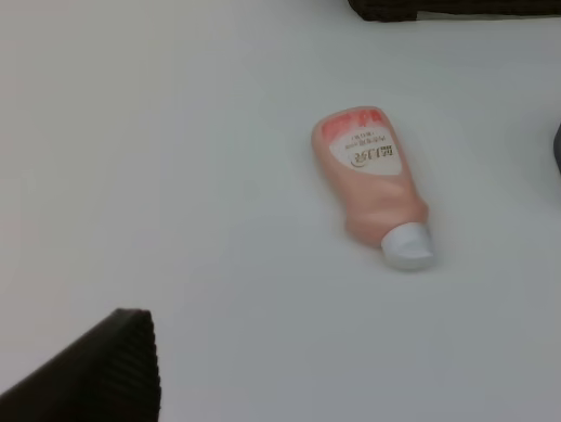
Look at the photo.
Looking down the gripper's axis, the fingertips are behind the white label @ column 366, row 150 by 0.283 m.
In this image, the white cap @ column 407, row 248 sits on the gripper's right.
Relative to the camera, the white cap @ column 407, row 248 sits at a depth of 0.379 m.
